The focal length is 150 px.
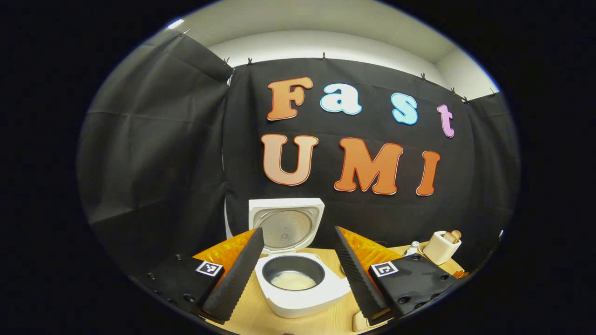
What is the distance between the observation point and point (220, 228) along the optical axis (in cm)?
83.5

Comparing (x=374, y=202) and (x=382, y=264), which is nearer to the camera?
(x=382, y=264)

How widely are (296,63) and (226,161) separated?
90.4cm

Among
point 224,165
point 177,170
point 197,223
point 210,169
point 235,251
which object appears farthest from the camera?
point 224,165

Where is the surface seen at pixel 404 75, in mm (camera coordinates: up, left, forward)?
(756, -756, 639)

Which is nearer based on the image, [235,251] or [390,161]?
[235,251]

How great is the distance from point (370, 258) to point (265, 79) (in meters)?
1.096

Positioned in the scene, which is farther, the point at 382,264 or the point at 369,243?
the point at 369,243

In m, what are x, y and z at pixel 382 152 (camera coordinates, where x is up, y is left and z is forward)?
(0.103, -0.461, 0.720)

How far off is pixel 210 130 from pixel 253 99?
1.179 feet

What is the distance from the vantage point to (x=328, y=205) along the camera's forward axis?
798 mm

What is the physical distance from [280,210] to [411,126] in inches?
34.90

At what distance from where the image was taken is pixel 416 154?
676 millimetres

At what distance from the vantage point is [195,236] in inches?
23.72

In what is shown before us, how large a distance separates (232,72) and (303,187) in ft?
3.635

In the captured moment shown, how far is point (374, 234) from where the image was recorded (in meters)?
0.750

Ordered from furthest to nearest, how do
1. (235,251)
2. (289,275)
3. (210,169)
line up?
1. (210,169)
2. (289,275)
3. (235,251)

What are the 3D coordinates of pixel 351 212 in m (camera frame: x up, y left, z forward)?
(-0.277, -0.305, 0.773)

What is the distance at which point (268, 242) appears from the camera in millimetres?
445

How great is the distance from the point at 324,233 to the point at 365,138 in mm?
667

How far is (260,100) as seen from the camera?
837mm

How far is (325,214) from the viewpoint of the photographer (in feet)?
2.637

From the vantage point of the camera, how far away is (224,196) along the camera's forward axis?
0.904m
